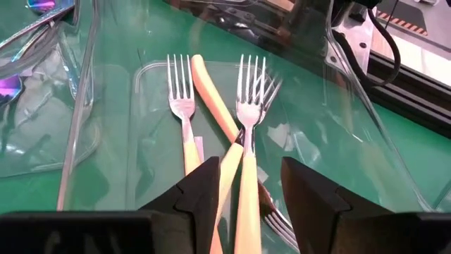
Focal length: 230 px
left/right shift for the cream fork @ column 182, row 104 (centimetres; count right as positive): -5.3
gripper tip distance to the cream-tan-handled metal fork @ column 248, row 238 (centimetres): 5.8
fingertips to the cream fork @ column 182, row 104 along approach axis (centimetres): 11.3
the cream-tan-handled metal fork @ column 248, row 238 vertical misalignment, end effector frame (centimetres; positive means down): 5.7
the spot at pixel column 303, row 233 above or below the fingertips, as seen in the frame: below
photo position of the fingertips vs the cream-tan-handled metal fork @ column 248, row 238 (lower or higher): higher
